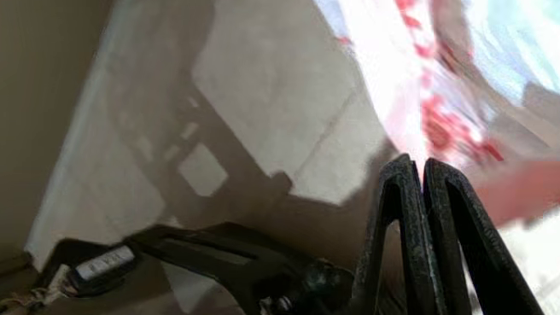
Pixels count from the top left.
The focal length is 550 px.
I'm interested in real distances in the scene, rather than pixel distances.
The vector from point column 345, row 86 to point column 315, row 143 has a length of 0.082 meters.
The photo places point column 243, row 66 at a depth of 0.735 meters.
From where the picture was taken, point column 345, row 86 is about 0.644 meters away.
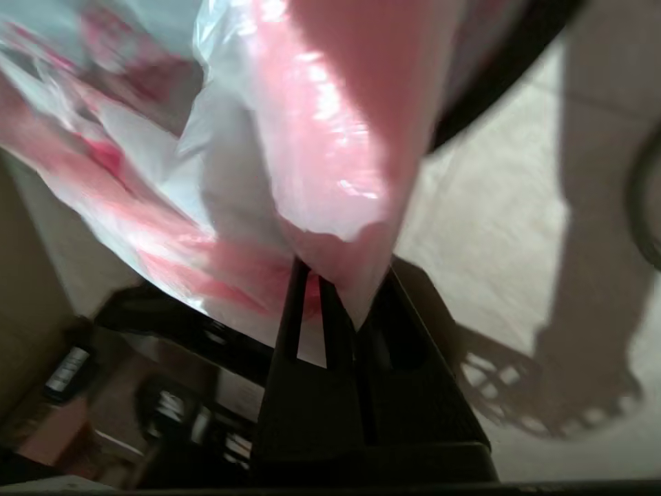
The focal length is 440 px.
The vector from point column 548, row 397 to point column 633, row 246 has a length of 0.289 meters.
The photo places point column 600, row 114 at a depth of 0.381 meters.
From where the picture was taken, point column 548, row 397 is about 0.645 meters away.
